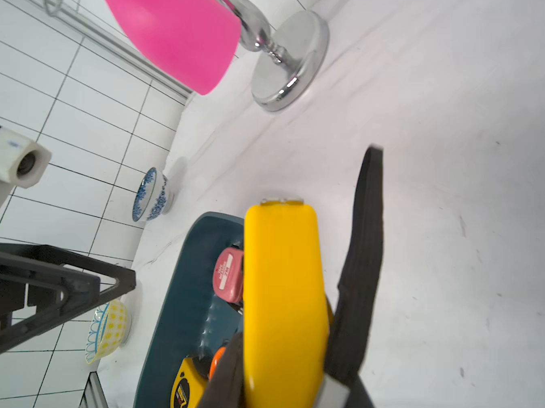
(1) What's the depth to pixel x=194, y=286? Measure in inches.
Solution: ~14.5 inches
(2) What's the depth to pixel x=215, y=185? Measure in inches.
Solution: ~19.4 inches
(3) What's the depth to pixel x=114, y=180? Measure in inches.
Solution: ~28.3 inches
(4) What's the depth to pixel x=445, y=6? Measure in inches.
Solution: ~9.4 inches
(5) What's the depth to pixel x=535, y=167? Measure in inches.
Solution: ~6.4 inches
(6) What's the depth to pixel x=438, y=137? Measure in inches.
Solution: ~8.4 inches
